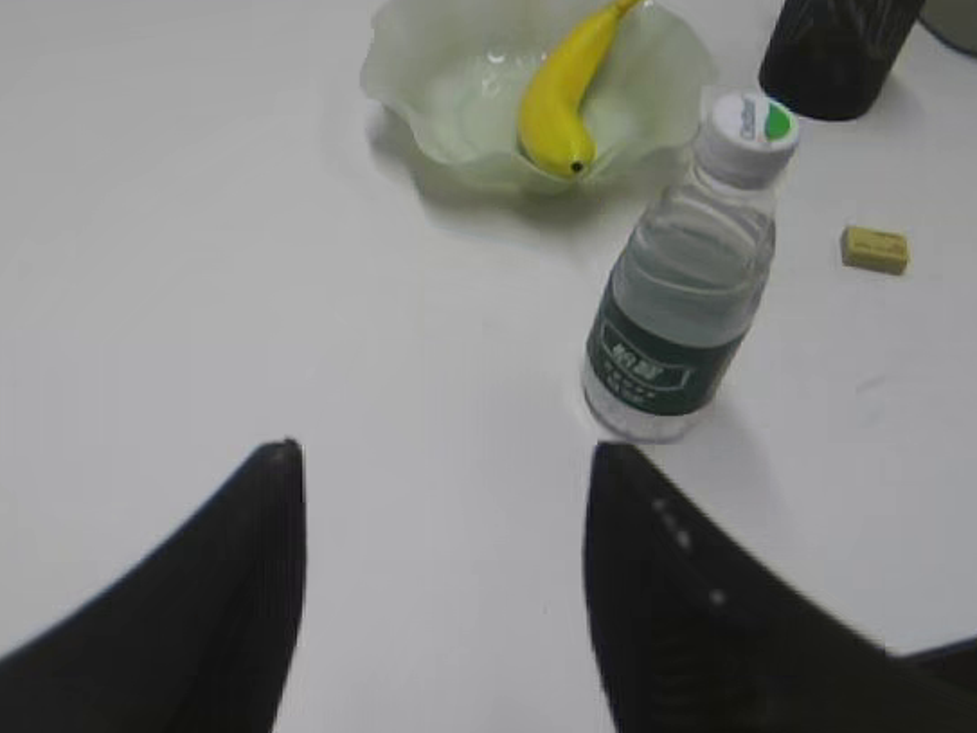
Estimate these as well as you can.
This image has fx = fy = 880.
- Trimming a strip off just one side edge, which side, right or left, would you crop to cut out the bottle at pixel (690,274) but keep the yellow eraser?
- left
- If a sheet were pulled sideways across the picture so it covered the bottle at pixel (690,274) before the yellow eraser, which side would it come from, right or left?
- left
